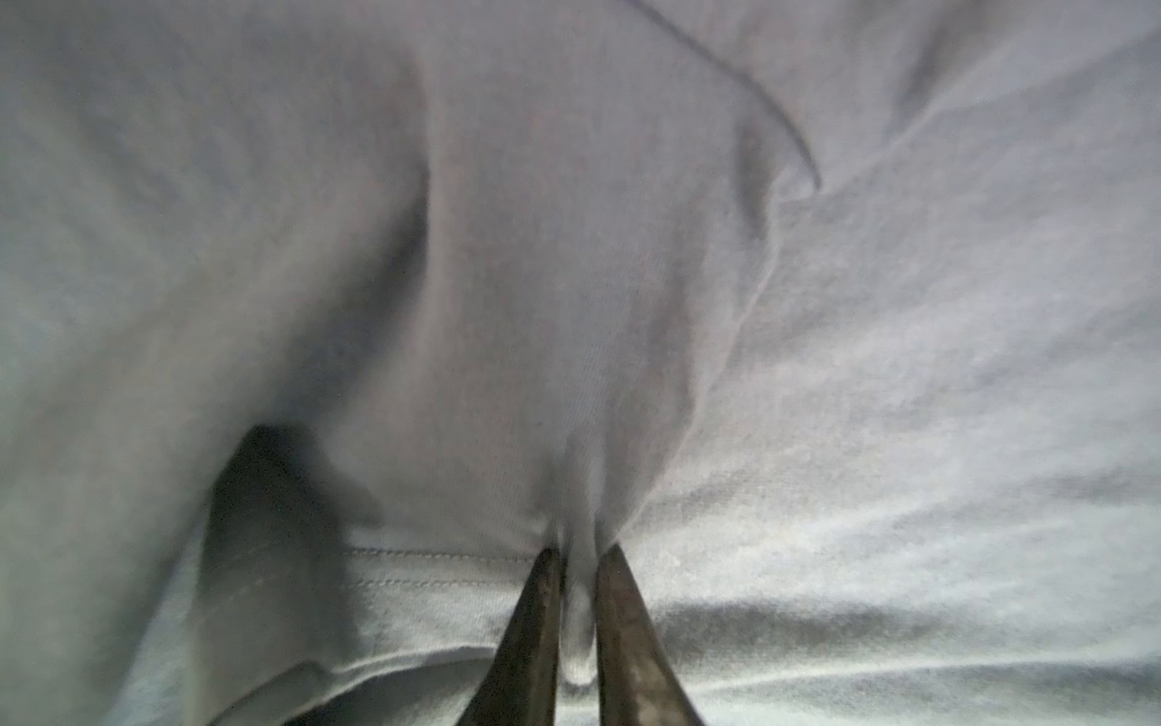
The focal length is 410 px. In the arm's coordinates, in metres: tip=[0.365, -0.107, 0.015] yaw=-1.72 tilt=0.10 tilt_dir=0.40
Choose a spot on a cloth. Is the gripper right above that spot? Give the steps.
Cloth: at (453, 285)
Where the gripper would land: (576, 581)
Offset right in the image ≈ -0.021 m
Offset up in the image ≈ 0.066 m
Image right, in the arm's axes = (cos(yaw), sin(yaw)) = (cos(-1.72), sin(-1.72)) = (-0.149, -0.989)
Image up, in the arm's axes = (-sin(yaw), cos(yaw)) = (0.989, -0.149)
Move = offset right × image right + offset up × image up = -0.021 × (-0.149, -0.989) + 0.066 × (0.989, -0.149) = (0.068, 0.011) m
Goal = tip + move = (0.365, -0.107) + (0.068, 0.011) = (0.433, -0.096) m
Distance to move = √(0.068² + 0.011²) = 0.069 m
Lined up (within 0.02 m)? 0.069 ≥ 0.02, so no
